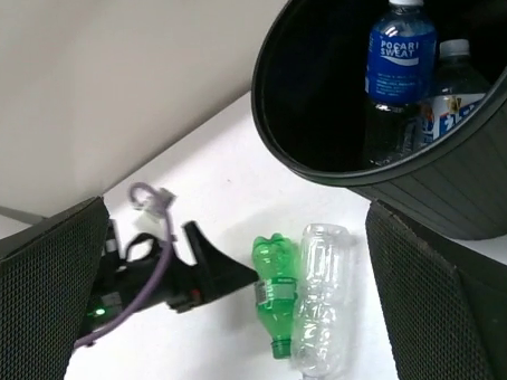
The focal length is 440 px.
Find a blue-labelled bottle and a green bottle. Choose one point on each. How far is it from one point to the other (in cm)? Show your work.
Blue-labelled bottle: at (403, 39), depth ≈ 40.6 cm
Green bottle: at (274, 255), depth ≈ 60.4 cm
Offset in the image plane ≈ 26.8 cm
Depth offset = 60.4 - 40.6 = 19.8 cm
Total distance = √(offset in the image plane² + depth offset²) = √(26.8² + 19.8²) = 33.3 cm
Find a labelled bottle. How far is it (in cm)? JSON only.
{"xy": [460, 87], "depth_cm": 43.9}
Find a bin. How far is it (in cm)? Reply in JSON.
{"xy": [480, 182], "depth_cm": 34.3}
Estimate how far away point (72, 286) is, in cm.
12.3
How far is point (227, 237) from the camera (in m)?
0.747
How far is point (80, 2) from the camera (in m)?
0.656
